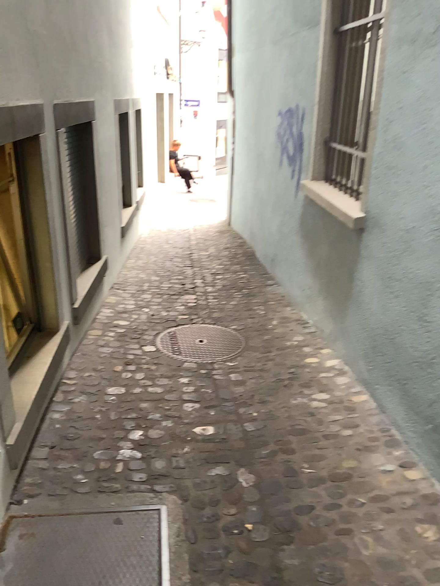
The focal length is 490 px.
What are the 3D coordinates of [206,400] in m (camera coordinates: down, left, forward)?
(0.69, 0.08, 2.93)

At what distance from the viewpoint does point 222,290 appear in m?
4.87

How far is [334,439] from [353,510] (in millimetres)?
498

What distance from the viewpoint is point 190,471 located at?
2.30m

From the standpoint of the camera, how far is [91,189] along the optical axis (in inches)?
163

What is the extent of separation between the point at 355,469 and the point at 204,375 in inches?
47.8

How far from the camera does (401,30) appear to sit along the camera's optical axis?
8.16 ft

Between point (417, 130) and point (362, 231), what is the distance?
0.84 metres

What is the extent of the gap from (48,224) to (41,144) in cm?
44

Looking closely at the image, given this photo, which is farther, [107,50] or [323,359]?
[107,50]

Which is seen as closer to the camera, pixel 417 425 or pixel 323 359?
pixel 417 425

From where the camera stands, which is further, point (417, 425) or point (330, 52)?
point (330, 52)

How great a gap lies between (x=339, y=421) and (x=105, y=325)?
2037 millimetres

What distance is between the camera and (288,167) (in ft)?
15.7

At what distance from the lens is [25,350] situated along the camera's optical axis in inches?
106

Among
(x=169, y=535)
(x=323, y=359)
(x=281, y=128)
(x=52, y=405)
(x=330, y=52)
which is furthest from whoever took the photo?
(x=281, y=128)

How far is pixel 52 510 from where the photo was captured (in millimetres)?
2008

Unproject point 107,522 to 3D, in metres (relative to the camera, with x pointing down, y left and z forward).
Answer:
(0.95, 0.45, 1.97)

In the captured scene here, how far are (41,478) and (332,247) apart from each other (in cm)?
248

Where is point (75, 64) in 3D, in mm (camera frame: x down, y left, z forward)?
(-1523, 981, 3330)

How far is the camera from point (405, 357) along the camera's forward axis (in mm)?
2475

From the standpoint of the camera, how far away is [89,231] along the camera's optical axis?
416 cm

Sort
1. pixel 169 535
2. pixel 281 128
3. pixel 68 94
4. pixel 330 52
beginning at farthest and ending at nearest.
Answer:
pixel 281 128, pixel 330 52, pixel 68 94, pixel 169 535
